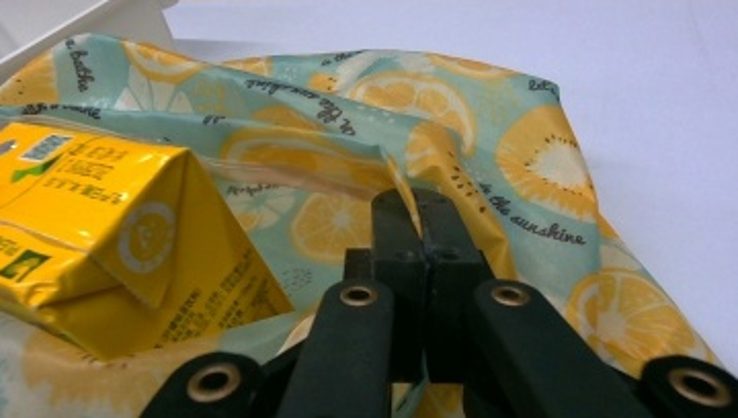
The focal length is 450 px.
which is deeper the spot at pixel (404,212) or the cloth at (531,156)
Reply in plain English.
Out of the spot at pixel (404,212) and the cloth at (531,156), the one further from the camera is the cloth at (531,156).
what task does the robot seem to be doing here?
It seems to be handling the fruit-print fabric, gripping a fold of it next to a yellow carton.
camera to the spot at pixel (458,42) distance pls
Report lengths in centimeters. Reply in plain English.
In camera coordinates, the spot at pixel (458,42) has a depth of 31.0 cm.
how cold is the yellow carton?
can't tell from a photo
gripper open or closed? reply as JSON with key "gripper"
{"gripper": "closed"}
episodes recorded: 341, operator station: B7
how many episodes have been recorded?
341 episodes have been recorded.
